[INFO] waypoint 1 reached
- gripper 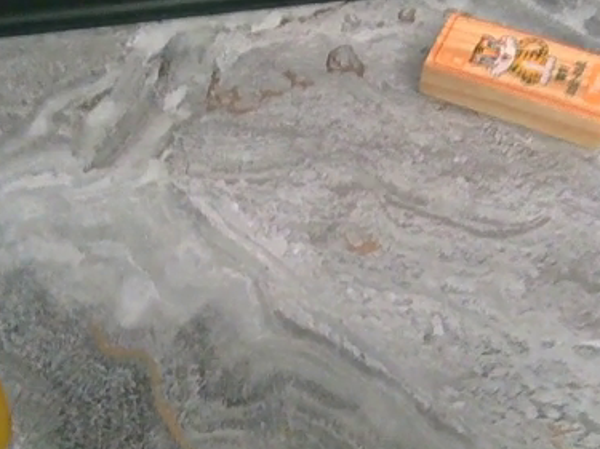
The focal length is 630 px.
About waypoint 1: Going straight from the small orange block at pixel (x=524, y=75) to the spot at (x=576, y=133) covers 2.5 cm.
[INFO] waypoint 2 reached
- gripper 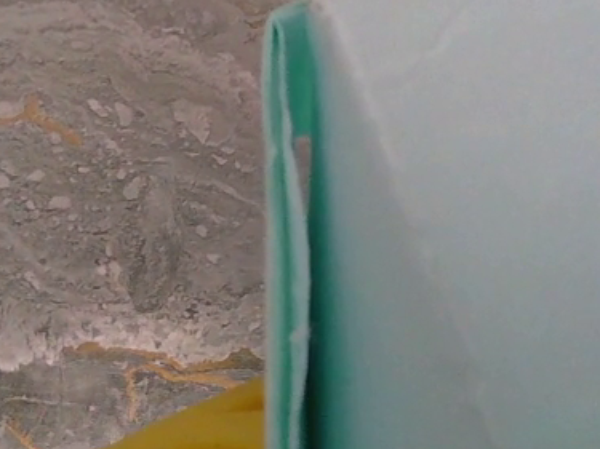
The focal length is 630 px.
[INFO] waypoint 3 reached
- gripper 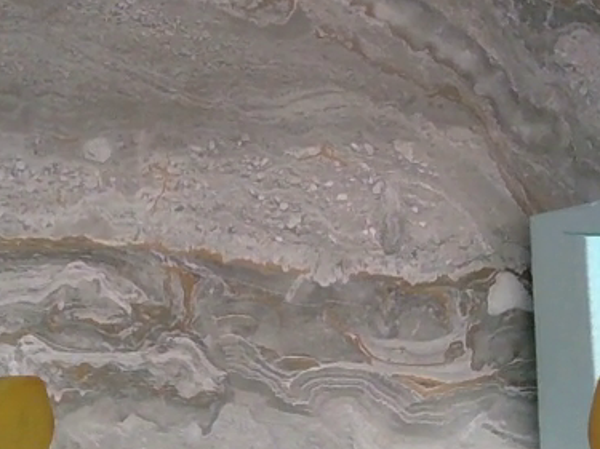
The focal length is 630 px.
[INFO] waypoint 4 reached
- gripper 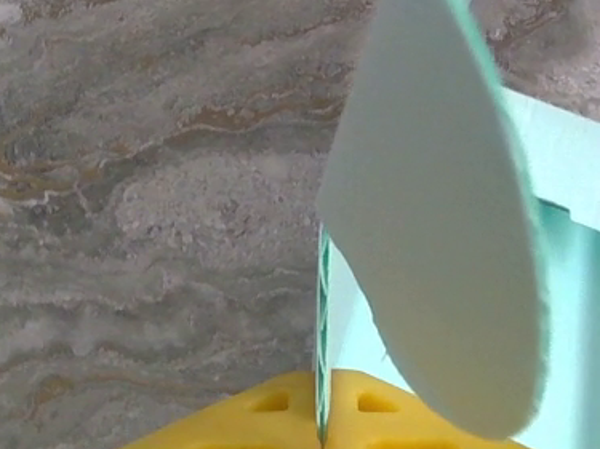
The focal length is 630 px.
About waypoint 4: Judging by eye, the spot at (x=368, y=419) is 7.7 cm from the camera.
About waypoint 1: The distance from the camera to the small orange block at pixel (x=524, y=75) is 19.5 cm.
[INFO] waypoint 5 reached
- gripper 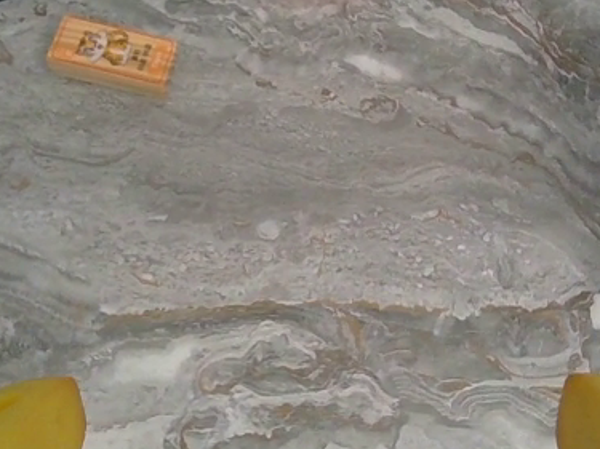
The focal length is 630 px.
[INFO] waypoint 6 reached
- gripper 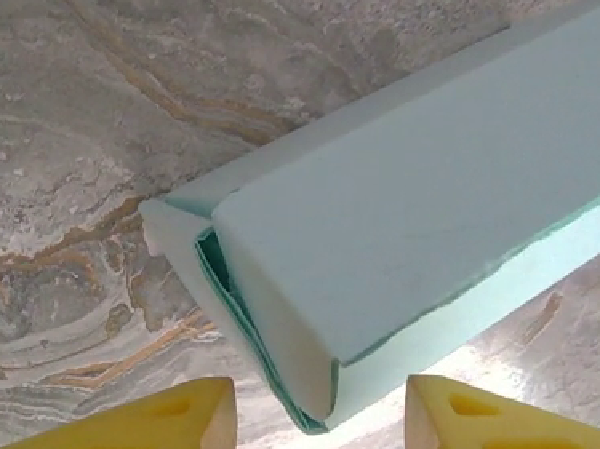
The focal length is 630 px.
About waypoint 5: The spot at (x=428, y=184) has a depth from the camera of 33.3 cm.
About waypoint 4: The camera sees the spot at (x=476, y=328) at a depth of 6.1 cm.
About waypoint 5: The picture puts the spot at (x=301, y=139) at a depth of 33.1 cm.
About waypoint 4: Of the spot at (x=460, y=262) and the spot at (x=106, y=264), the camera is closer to the spot at (x=460, y=262).
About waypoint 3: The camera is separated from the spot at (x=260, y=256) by 25.4 cm.
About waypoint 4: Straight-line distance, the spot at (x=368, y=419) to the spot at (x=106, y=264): 15.9 cm.
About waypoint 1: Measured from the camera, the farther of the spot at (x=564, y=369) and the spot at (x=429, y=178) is the spot at (x=429, y=178).
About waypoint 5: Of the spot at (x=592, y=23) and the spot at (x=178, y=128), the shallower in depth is the spot at (x=178, y=128).
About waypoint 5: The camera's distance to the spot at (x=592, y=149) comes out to 35.5 cm.
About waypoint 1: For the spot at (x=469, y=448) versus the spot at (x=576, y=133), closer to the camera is the spot at (x=469, y=448).
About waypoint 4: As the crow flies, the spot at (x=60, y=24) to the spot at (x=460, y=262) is 25.6 cm.
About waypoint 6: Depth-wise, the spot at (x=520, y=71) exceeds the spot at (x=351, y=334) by 3.2 cm.
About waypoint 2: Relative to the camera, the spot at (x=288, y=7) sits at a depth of 14.7 cm.
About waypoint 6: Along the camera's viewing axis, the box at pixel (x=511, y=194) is 9.4 cm out.
